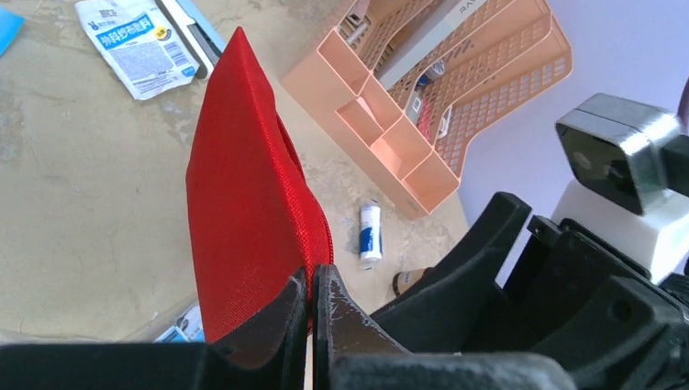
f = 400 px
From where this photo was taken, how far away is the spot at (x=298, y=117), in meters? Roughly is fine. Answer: 0.59 meters
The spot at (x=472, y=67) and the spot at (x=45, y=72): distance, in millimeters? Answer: 664 millimeters
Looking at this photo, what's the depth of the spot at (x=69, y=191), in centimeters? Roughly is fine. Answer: 36 centimeters
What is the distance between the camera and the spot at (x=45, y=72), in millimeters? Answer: 371 millimeters
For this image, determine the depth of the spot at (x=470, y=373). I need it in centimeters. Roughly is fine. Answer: 3 centimeters
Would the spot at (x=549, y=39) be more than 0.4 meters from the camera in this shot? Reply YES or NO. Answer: YES
